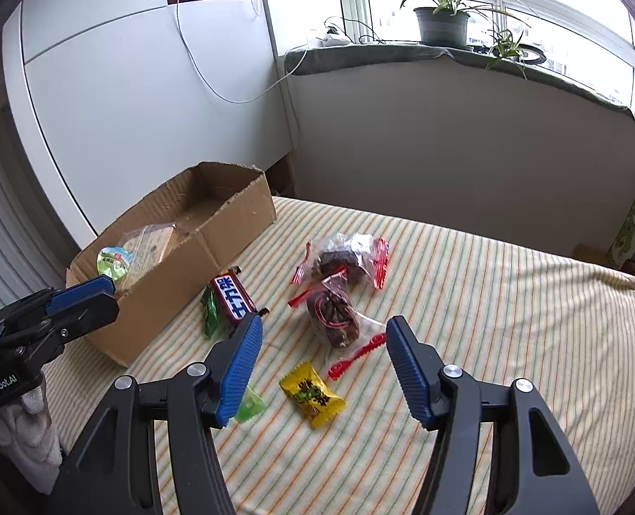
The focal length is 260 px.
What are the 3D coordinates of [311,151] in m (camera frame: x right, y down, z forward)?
(-0.019, -0.333, 0.774)

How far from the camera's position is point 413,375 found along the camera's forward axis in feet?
0.25

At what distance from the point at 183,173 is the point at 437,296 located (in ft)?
1.23

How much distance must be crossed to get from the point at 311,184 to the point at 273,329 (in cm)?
72.4

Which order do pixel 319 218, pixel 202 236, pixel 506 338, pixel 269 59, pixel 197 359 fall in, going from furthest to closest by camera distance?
pixel 269 59 → pixel 319 218 → pixel 202 236 → pixel 197 359 → pixel 506 338

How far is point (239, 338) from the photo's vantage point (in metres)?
0.09

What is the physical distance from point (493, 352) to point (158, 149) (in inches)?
23.28

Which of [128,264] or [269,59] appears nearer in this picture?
[128,264]

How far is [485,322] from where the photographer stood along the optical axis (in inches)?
7.17

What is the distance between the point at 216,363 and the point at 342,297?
12.2 cm

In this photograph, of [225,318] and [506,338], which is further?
[225,318]

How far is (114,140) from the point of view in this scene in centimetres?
32.1

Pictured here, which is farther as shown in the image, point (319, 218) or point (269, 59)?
point (269, 59)

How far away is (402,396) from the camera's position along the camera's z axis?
0.525ft

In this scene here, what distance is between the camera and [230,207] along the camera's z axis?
0.25 meters

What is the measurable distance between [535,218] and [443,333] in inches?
25.05

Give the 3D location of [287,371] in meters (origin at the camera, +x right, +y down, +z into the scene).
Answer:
(-0.023, 0.088, 0.187)

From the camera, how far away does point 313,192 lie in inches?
35.03

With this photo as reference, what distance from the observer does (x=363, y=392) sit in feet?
0.55

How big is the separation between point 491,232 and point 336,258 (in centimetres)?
64.9

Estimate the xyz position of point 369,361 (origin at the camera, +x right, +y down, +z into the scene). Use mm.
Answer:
(39, 78, 184)

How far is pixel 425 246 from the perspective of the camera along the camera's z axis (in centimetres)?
25.1

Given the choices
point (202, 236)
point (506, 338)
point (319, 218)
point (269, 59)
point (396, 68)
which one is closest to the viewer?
point (506, 338)
